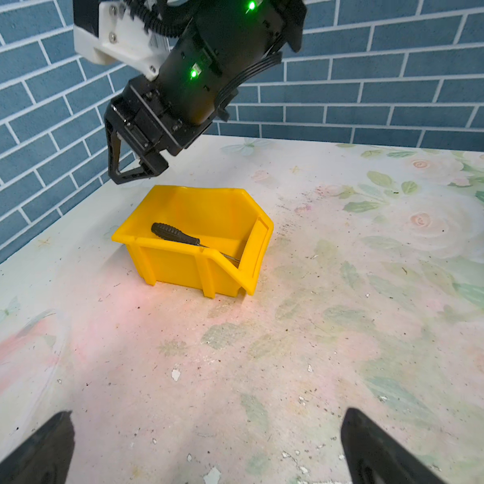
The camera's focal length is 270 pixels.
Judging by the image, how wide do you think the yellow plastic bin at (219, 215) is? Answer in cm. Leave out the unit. 12.5
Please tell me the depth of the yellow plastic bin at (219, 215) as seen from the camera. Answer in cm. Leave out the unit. 38.5
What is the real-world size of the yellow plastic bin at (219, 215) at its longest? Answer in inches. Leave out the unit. 7.3
